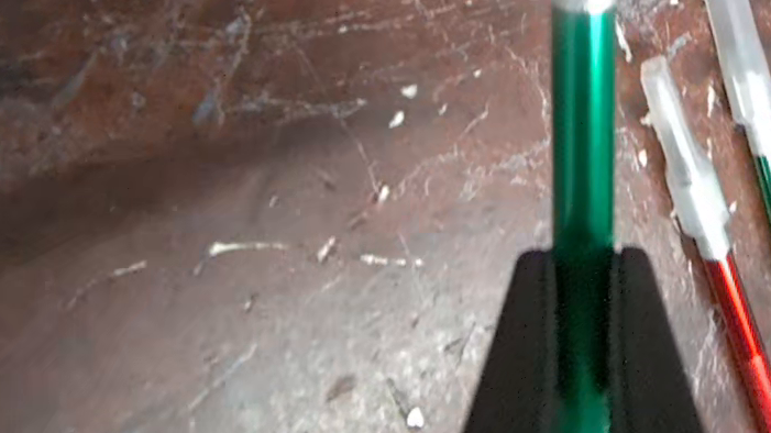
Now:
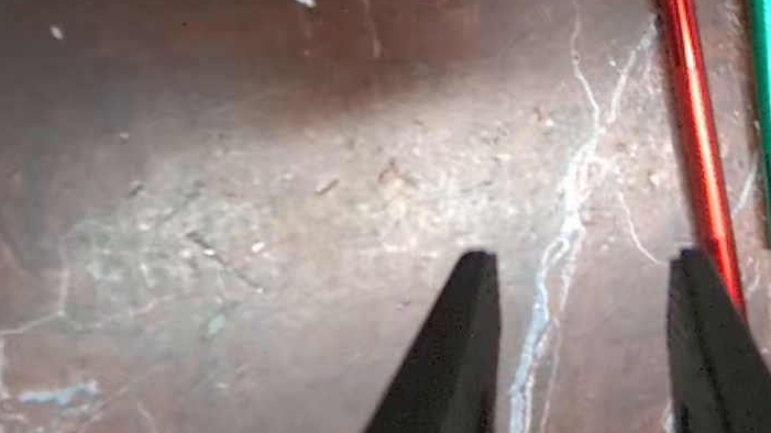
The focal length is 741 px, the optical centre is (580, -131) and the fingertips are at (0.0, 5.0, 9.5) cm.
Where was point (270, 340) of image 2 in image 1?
out of view
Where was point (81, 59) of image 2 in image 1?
out of view
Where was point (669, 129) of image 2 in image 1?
[742, 412]
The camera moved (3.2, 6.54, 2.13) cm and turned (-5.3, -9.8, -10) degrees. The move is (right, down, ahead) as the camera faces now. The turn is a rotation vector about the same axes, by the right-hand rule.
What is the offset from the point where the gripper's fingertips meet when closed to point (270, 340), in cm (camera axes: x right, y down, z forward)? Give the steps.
In image 1: out of view, so can't triangulate
Depth ≈ 15.3 cm
Right of the camera ≈ -6.4 cm
Down from the camera ≈ 9.1 cm
From the fingertips = (right, down, depth) - fingertips = (-6.4, 9.1, 15.3) - (0.0, 5.0, 9.5) = (-6.4, 4.1, 5.8) cm
Between the fingers? no
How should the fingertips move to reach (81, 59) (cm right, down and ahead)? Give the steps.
In image 1: out of view, so can't triangulate
Depth ≈ 14.1 cm
Right of the camera ≈ -9.5 cm
Down from the camera ≈ 3.4 cm
From the fingertips = (right, down, depth) - fingertips = (-9.5, 3.4, 14.1) - (0.0, 5.0, 9.5) = (-9.5, -1.6, 4.6) cm
Between the fingers? no
